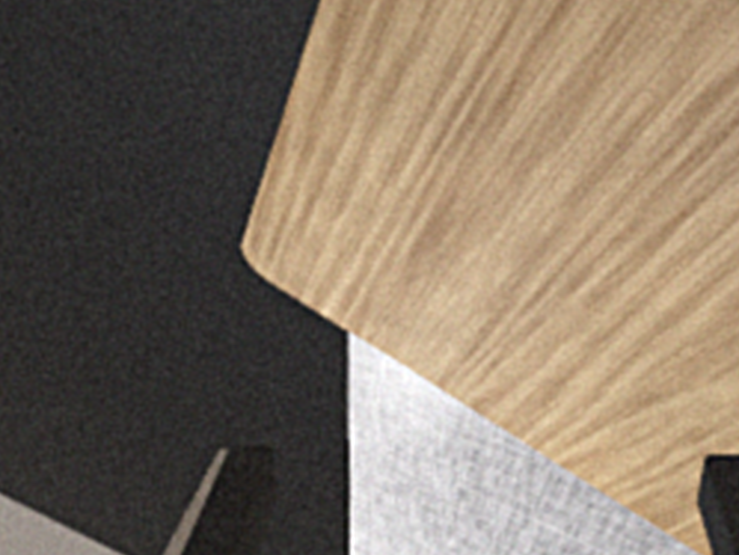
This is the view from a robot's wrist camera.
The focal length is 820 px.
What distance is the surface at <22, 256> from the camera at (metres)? 2.45 m
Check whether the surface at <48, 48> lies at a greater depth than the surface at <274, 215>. yep
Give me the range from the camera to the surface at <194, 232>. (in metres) 1.92 m
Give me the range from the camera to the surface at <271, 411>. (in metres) 2.43 m
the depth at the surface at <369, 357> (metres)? 0.42 m
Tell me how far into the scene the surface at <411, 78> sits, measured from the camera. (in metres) 0.27 m
